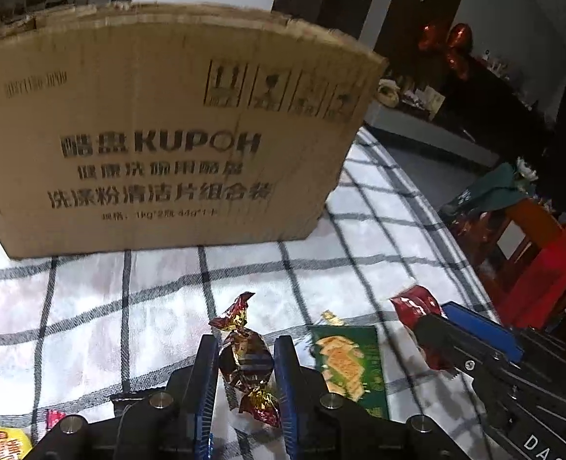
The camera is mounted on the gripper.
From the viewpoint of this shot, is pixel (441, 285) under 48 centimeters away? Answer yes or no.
Yes
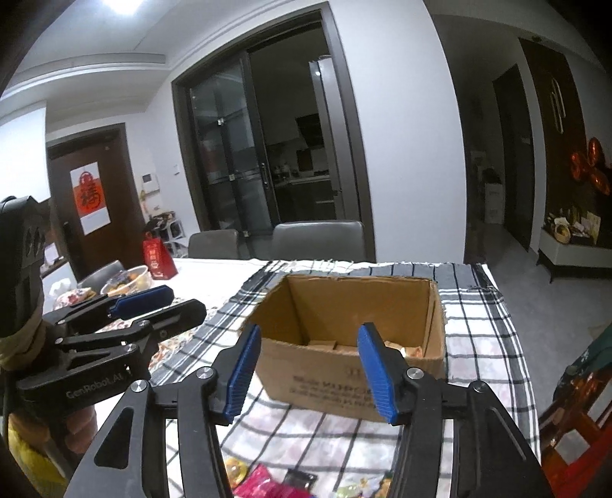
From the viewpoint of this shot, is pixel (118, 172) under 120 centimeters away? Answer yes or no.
No
